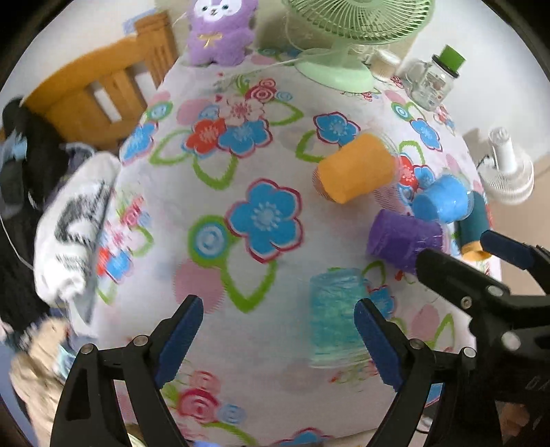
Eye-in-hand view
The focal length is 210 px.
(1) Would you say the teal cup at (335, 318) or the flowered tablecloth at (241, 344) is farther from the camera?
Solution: The flowered tablecloth is more distant.
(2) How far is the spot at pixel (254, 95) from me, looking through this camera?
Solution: That's 29.1 cm.
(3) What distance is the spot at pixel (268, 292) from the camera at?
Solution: The spot at pixel (268, 292) sits about 21.7 cm away.
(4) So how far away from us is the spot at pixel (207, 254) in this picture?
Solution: It's 22.1 cm away.
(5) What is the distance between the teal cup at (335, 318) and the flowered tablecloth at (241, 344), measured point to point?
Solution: 10.5 cm
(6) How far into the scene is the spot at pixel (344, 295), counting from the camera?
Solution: Roughly 16.7 cm from the viewpoint.
